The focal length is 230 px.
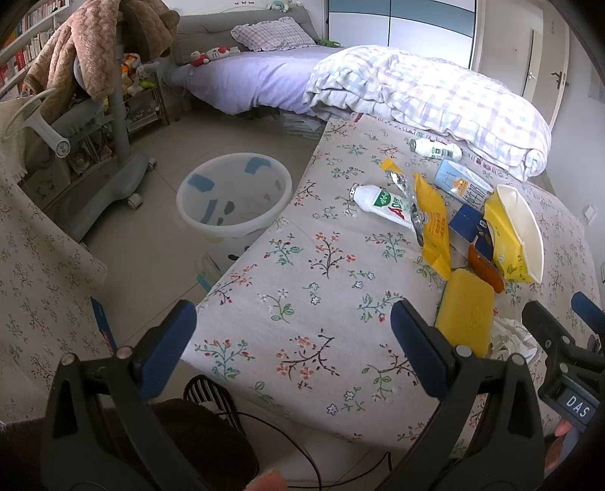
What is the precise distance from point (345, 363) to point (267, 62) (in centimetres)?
101.7

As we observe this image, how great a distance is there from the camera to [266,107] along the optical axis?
1143 millimetres

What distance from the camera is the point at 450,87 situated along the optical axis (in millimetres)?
369

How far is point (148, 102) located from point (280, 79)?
118.4 centimetres

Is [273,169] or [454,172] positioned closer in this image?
[454,172]

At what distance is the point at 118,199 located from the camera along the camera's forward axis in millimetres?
750

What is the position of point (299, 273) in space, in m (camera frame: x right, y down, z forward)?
(0.006, 0.036, 0.235)

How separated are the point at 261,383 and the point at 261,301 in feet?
0.259

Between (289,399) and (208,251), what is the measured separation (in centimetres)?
27.7

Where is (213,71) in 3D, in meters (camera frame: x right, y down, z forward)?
(-0.417, -0.875, 0.939)

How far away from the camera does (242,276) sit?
0.239 meters

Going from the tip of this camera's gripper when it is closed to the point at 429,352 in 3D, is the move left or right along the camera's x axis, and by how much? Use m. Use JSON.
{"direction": "right", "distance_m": 0.050}

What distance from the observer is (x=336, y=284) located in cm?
22.5

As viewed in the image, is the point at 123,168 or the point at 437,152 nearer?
the point at 437,152

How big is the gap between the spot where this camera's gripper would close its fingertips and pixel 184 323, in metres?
0.063

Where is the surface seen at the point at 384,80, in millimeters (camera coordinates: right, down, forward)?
(234, -406, 466)

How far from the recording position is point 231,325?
199mm

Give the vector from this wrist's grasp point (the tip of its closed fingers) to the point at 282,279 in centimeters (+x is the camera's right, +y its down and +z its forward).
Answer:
(-1.0, 0.7, 9.9)

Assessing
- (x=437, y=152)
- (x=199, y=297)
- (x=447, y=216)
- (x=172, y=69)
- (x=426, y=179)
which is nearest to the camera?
(x=447, y=216)

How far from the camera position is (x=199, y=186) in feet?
1.278

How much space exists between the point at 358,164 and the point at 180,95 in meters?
1.654

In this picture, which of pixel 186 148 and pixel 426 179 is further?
pixel 186 148

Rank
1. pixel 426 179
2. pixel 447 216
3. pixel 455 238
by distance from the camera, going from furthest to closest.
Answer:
pixel 426 179 → pixel 447 216 → pixel 455 238

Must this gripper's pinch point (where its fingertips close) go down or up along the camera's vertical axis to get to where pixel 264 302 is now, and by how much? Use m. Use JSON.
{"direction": "down", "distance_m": 0.027}

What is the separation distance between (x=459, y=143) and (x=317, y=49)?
1.492 m

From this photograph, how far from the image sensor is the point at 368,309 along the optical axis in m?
0.207

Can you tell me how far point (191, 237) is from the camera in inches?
26.81
